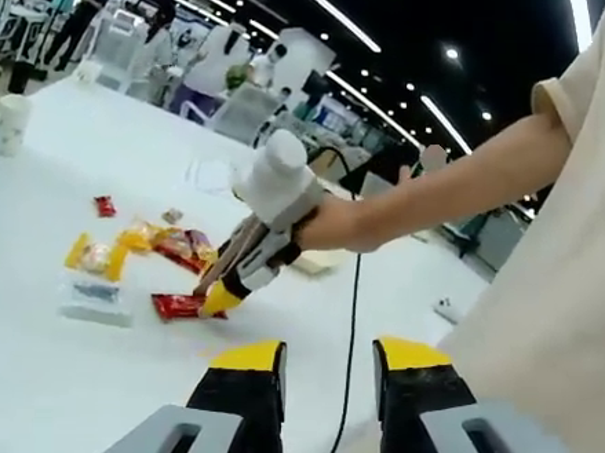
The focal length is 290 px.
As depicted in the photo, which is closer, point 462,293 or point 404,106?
point 462,293

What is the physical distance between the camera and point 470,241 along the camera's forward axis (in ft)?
6.98

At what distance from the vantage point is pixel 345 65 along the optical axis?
15.034ft

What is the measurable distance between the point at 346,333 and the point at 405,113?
4920 mm

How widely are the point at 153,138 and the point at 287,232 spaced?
2.097 feet

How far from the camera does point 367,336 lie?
47.9 cm

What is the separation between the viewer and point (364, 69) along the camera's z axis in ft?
14.81

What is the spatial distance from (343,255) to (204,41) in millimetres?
2210

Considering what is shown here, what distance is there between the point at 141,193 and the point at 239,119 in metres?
1.59

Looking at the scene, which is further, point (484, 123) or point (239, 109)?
point (484, 123)

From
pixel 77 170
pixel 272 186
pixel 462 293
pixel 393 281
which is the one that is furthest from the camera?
pixel 462 293

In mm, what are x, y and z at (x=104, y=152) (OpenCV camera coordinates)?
(-416, -143, 491)

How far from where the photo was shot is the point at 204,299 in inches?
13.25

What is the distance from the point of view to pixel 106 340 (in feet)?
0.72

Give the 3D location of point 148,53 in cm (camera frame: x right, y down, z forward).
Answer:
(-106.2, -112.1, 149.8)

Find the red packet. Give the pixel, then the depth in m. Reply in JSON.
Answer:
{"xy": [174, 307], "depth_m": 0.299}

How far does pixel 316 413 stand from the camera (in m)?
0.28

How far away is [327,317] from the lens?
47.1 cm
